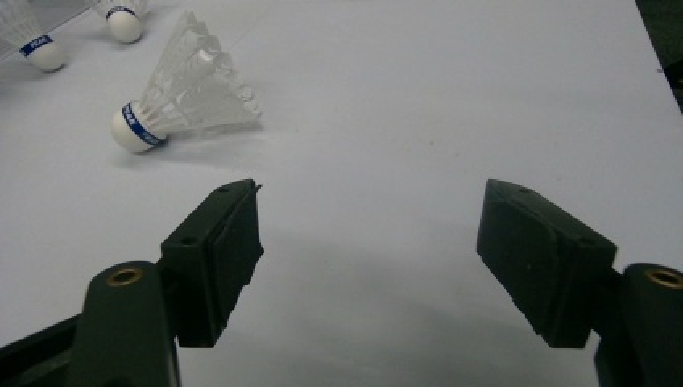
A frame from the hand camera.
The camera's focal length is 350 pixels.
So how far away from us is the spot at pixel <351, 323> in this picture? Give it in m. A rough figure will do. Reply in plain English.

Approximately 0.12 meters.

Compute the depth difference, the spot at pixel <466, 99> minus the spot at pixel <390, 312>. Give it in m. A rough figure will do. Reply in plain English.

0.07 meters farther.

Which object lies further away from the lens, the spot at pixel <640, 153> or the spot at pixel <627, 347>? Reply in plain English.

The spot at pixel <640, 153> is the more distant one.

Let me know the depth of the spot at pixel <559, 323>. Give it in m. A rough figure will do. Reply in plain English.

I'd say 0.07 meters.

